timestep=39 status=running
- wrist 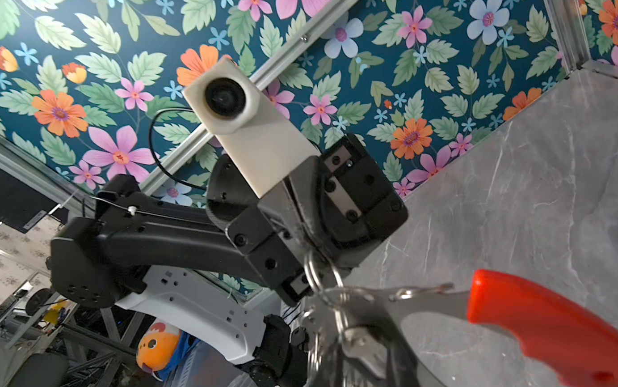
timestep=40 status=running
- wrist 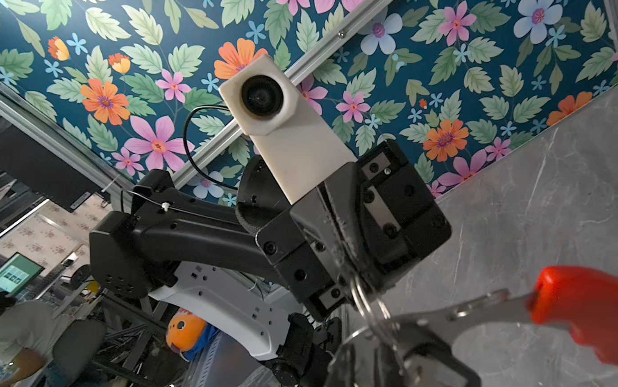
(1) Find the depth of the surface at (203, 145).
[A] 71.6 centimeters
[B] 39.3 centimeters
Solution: A
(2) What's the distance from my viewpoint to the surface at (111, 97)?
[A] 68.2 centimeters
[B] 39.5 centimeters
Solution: A
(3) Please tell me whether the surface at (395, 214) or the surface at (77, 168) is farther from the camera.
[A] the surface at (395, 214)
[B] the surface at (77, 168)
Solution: B
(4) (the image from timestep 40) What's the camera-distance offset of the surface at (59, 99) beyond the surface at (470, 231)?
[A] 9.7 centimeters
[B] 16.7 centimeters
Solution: B
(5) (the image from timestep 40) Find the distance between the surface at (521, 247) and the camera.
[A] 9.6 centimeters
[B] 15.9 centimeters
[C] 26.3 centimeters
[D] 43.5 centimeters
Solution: D
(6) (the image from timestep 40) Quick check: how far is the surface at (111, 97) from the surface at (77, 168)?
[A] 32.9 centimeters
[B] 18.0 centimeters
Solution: B
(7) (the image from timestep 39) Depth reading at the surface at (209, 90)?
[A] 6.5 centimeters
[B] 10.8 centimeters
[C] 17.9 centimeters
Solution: C
